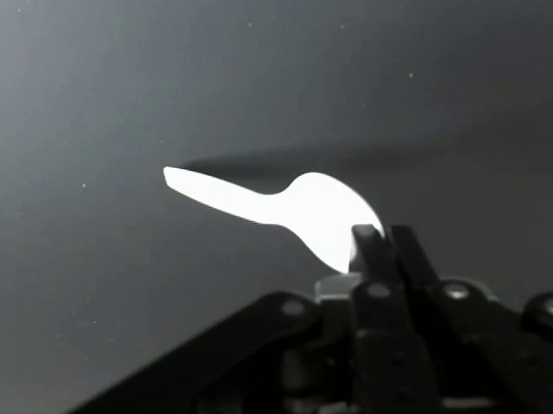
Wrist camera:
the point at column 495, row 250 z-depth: 27 centimetres.
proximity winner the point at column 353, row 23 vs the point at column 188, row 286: The point at column 353, row 23.
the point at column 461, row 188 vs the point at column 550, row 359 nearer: The point at column 550, row 359.
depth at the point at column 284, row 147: 27 centimetres.
